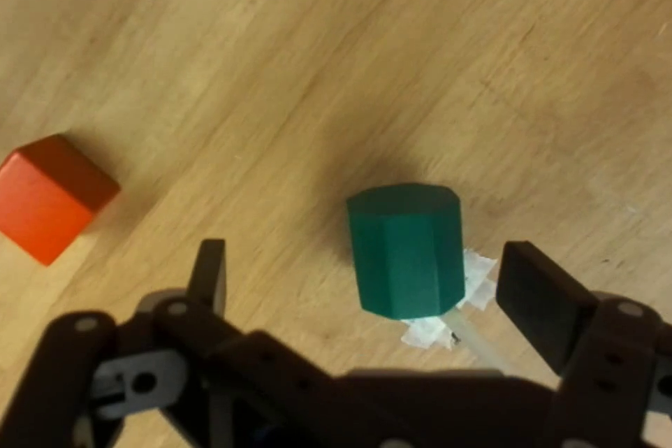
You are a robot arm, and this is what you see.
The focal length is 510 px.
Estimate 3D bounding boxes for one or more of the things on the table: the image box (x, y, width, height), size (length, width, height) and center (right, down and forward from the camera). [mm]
- green hexagonal block: [346, 184, 119, 135], [38, 36, 37], [23, 7, 190] mm

